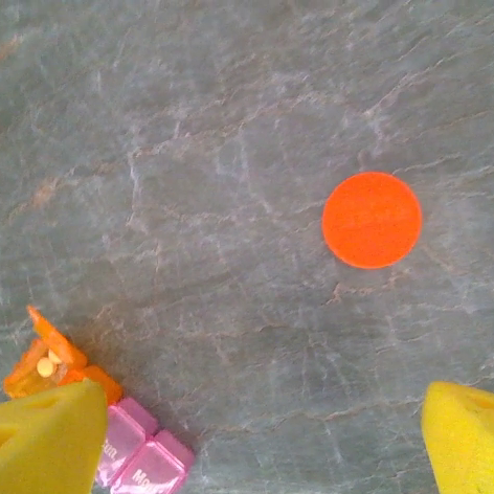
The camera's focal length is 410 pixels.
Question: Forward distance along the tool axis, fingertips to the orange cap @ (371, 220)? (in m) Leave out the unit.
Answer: 0.13

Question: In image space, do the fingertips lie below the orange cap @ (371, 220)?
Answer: yes

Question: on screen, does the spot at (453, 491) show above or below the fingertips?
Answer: below

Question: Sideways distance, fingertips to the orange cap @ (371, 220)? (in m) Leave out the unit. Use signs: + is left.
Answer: -0.06

